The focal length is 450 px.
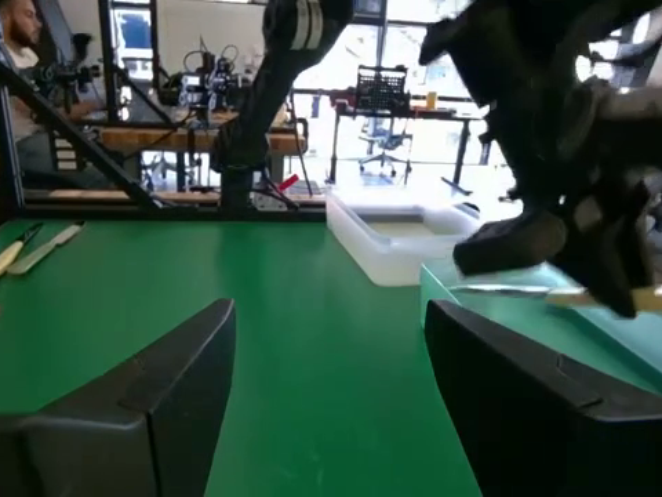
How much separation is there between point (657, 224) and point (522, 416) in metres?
4.450

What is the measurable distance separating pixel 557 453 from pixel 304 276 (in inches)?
19.71

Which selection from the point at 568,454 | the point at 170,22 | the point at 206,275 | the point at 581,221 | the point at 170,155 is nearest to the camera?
the point at 568,454

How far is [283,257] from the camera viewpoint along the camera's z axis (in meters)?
0.618

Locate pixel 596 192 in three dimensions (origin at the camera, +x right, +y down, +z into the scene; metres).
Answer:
(0.158, -0.033, 0.277)

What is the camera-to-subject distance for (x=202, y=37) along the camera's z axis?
2.352 m

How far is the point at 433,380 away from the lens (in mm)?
383

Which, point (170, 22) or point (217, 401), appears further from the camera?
point (170, 22)

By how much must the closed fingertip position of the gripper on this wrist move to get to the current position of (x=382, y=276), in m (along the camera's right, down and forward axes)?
(0.058, 0.015, 0.439)

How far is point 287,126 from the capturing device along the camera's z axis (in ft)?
7.166

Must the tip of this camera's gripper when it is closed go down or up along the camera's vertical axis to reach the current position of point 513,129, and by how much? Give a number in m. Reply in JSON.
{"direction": "up", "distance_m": 0.088}

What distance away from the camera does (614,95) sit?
247mm

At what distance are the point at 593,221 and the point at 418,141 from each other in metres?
4.046

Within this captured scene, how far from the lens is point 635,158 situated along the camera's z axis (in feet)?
0.793

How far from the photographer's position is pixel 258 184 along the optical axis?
78.8 cm

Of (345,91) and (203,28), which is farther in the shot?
(345,91)

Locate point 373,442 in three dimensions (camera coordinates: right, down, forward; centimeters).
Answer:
(2.9, 13.4, 31.3)

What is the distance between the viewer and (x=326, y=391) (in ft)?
1.179

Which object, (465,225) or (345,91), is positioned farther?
(345,91)

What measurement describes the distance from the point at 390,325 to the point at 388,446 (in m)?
0.167

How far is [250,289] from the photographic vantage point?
0.517 m

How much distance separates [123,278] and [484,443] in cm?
51.4

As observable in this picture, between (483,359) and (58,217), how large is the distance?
78.2 cm

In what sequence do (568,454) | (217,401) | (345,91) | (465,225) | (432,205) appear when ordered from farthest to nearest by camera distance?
(345,91)
(432,205)
(465,225)
(217,401)
(568,454)

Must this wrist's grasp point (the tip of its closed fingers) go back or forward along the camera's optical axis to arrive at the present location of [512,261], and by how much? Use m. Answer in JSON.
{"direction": "forward", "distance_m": 0.127}

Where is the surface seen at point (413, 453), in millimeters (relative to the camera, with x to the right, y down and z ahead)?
(55, 138, 306)

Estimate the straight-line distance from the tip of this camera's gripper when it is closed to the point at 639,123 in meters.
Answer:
0.209
